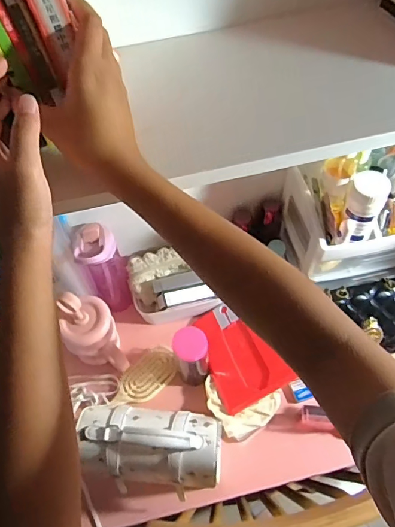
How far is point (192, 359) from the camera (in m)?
0.68
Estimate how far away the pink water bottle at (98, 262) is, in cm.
75.9
